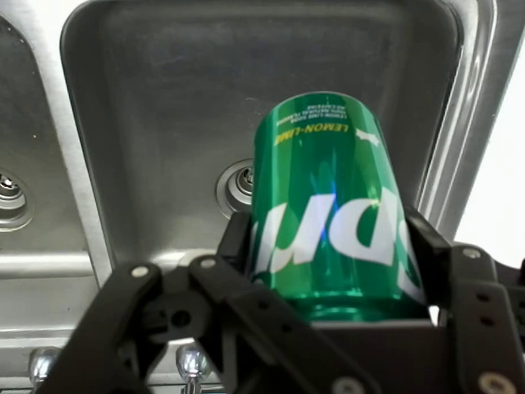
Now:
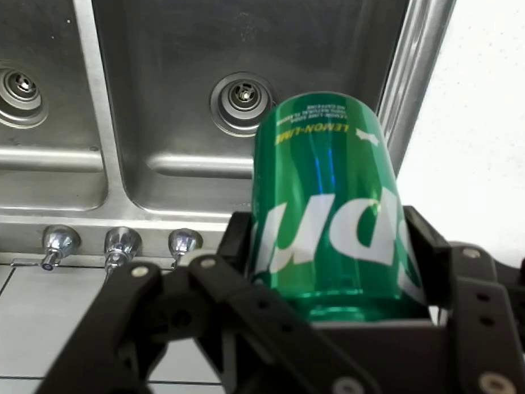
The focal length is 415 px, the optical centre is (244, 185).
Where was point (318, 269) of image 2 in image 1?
moved
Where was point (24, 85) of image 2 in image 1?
[7, 182]
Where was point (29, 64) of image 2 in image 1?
[10, 164]
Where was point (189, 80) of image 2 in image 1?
[192, 171]
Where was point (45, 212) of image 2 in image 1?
[32, 333]
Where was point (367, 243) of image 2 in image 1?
moved
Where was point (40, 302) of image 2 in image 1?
out of view
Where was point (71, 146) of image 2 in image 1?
[61, 248]
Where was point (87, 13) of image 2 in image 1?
[69, 125]
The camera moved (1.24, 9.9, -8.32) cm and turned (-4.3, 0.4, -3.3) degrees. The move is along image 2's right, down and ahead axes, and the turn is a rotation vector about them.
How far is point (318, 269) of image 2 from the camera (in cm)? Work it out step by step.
Same point in image 1: it moved, so can't triangulate
Depth ≈ 12.2 cm
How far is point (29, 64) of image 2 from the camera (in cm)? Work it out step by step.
Same point in image 1: (10, 164)
Lens distortion: small
Without the rotation = (10, 164) rotated by (4.3, -0.4, 3.3) degrees = (7, 119)
Disparity in y = 119 − 64 = 55 px
Pixels from centre = 119 − 185 = -66 px
Depth = (focal length × move down − pixels from centre × move ahead) ÷ disparity = (415 × 9.9 − (-66) × (-8.32)) ÷ 55 = (4108.5 − 549.12) ÷ 55 = 3559.38 ÷ 55 = 64.7 cm
